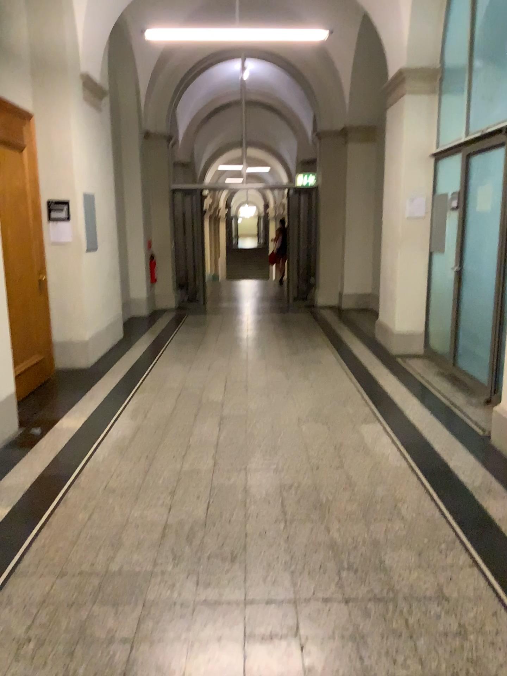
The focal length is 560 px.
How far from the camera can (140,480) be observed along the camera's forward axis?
10.8 feet

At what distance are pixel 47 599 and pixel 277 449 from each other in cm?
181

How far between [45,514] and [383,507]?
5.79ft

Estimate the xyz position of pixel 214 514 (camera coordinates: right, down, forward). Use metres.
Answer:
(-0.20, 0.95, 2.89)

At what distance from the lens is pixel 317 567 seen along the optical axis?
2443mm

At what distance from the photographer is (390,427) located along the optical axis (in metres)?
4.10

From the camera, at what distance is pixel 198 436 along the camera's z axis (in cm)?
399

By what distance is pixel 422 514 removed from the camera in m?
2.88

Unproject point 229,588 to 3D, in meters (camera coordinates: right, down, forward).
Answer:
(-0.09, 1.06, 2.31)

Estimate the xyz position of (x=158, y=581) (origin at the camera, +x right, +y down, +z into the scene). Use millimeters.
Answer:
(-394, 1050, 2359)

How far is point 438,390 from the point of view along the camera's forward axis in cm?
499

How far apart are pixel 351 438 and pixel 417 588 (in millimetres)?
1659

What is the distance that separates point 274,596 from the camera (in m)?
2.25

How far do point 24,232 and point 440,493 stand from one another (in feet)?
12.6

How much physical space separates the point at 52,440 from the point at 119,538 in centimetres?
143

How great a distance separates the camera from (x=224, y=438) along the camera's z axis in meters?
3.94

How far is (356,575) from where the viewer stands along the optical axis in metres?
2.38
